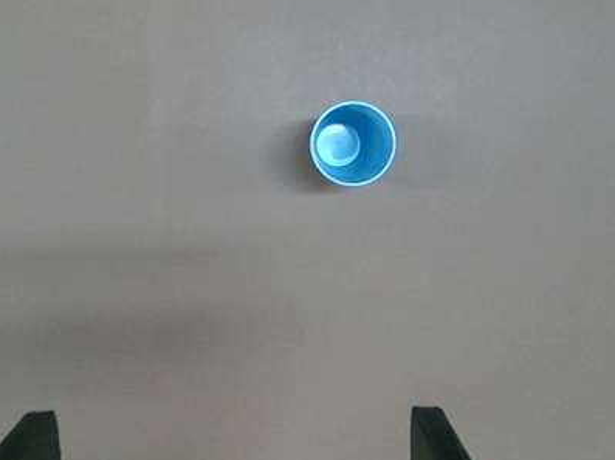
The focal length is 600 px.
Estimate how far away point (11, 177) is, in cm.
65.8
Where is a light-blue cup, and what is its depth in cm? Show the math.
Pixel: (352, 140)
Endpoints: (353, 101), (353, 186)
Span in pixels = 186 - 101 = 85 px
True span: about 8.7 cm
Depth = focal length * true span / span in pixels = 600 * 8.7 / 85 = 61.4 cm
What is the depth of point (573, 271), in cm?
68.2
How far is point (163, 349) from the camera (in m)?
0.678
